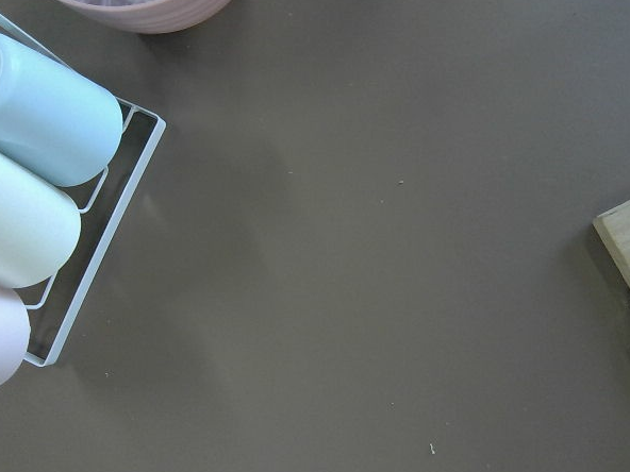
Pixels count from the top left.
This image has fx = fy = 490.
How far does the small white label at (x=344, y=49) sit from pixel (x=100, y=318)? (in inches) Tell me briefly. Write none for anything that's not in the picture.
none

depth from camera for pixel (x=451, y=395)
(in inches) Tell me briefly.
That's 14.7 inches.

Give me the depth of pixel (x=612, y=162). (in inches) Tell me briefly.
Around 15.1 inches.

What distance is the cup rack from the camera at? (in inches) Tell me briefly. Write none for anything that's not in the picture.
I'd say 16.2 inches.

